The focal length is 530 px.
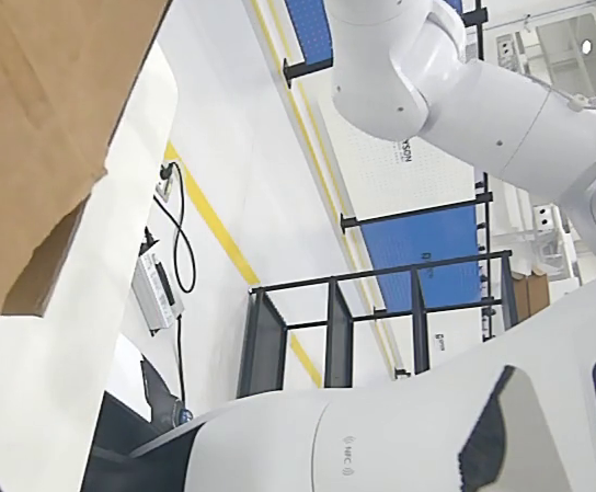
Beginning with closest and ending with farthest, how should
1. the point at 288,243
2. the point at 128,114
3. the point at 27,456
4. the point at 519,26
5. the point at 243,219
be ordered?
the point at 27,456
the point at 128,114
the point at 243,219
the point at 288,243
the point at 519,26

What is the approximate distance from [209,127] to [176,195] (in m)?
0.474

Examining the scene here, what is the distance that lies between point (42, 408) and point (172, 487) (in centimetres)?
31.4

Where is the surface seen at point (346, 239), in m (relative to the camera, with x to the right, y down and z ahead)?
(0.360, -0.041, 4.091)

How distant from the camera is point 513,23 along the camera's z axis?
5.380 m

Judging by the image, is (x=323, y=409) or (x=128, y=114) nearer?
(x=323, y=409)

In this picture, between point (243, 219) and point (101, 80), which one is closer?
point (101, 80)

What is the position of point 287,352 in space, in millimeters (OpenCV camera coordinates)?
(-49, 536, 2647)

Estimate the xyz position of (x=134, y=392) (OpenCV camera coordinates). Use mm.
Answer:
(-286, 253, 871)

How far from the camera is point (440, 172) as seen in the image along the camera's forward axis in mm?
3835

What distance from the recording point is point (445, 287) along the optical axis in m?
3.323

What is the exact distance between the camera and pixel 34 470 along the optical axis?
35.4 cm

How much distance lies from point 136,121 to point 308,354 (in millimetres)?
2489

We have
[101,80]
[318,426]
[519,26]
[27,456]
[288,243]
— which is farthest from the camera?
[519,26]

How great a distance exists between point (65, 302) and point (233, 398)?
171.7 centimetres

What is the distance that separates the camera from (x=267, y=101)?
10.158 feet

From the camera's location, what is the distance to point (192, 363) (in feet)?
5.880

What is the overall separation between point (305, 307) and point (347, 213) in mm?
1434

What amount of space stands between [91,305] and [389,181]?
11.798ft

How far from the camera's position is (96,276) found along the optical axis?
48.3 centimetres

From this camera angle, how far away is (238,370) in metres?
2.131

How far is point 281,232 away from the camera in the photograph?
290.7 cm
